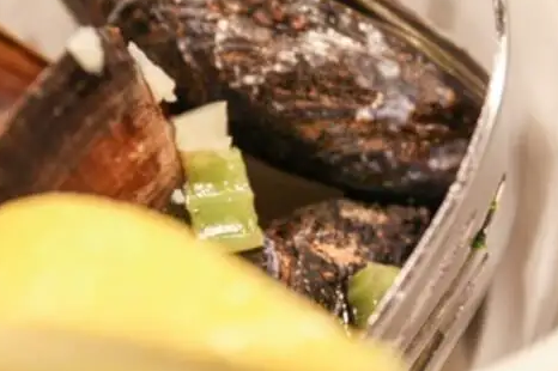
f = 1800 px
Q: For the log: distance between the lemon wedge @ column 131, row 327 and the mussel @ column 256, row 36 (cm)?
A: 8 cm
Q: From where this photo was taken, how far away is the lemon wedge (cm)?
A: 17 cm
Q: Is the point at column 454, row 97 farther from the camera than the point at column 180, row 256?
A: yes
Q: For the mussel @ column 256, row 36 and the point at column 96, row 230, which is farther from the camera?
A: the mussel @ column 256, row 36
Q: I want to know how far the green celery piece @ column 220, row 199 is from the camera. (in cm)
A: 24 cm
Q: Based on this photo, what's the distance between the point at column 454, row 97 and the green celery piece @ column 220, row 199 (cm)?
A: 4 cm
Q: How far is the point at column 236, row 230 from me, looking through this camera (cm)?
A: 24 cm
